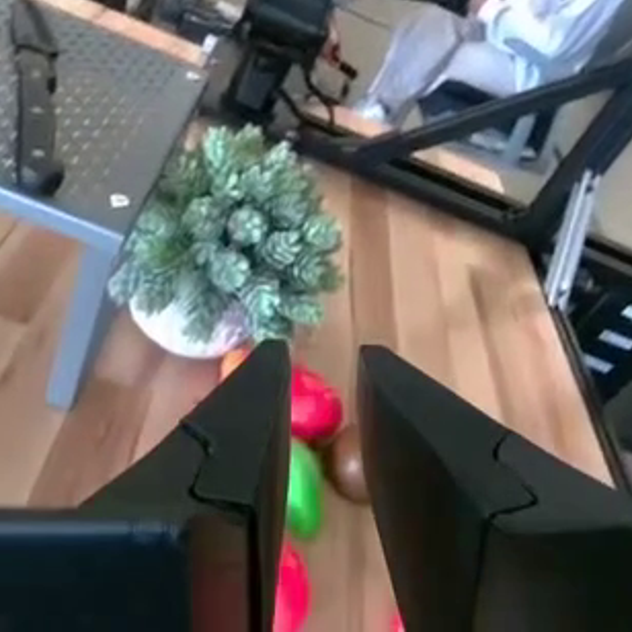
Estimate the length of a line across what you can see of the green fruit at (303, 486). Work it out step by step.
Real span ≈ 5.0 cm
Edges: (303, 446), (303, 538)
Span in the image = 538 − 446 = 92 px
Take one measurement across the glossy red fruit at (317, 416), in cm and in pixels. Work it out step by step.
Real span ≈ 4.3 cm
Edges: (317, 374), (317, 442)
Span in the image = 442 − 374 = 68 px
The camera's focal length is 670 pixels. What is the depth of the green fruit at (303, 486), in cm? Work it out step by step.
Distance = focal length × real span ÷ span in the image = 670 × 5.0 ÷ 92 = 36.4 cm
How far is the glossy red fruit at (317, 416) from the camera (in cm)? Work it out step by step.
Distance = focal length × real span ÷ span in the image = 670 × 4.3 ÷ 68 = 42.4 cm
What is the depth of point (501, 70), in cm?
206.6
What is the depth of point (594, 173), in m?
0.713
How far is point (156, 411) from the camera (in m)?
0.402
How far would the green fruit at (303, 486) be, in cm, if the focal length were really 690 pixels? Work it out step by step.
Distance = focal length × real span ÷ span in the image = 690 × 5.0 ÷ 92 = 37.5 cm
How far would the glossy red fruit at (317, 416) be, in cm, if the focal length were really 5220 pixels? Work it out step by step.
Distance = focal length × real span ÷ span in the image = 5220 × 4.3 ÷ 68 = 330.1 cm
